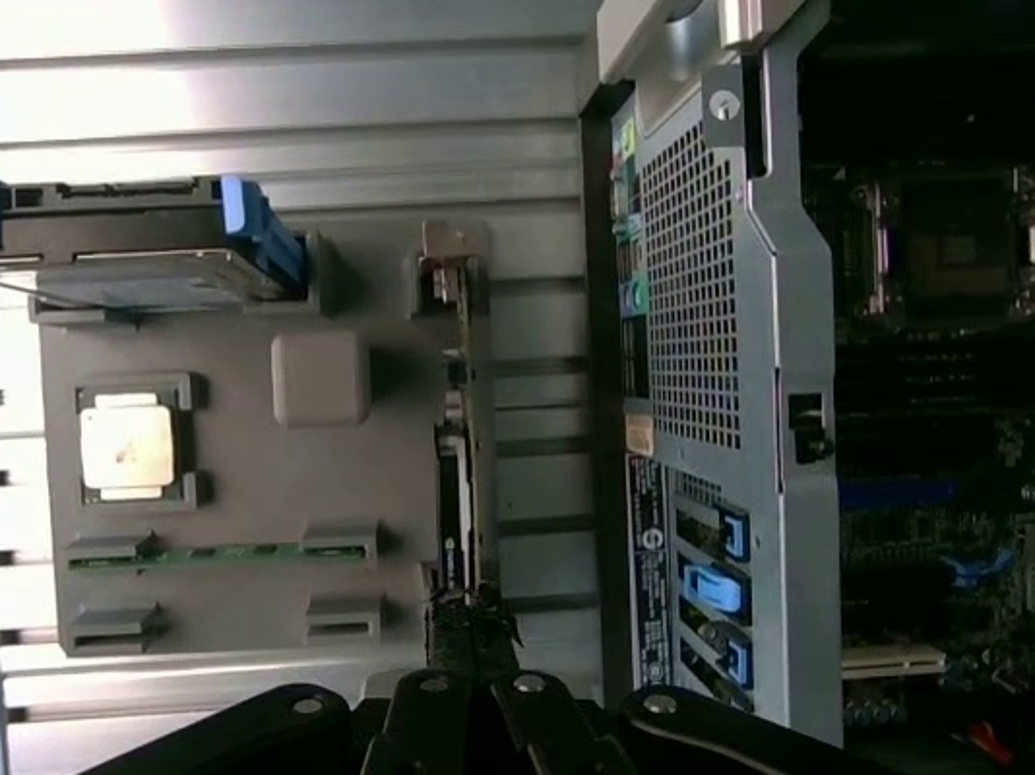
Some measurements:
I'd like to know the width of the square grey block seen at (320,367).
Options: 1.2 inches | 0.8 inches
1.2 inches
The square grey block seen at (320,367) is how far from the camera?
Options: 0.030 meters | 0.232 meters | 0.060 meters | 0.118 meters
0.232 meters
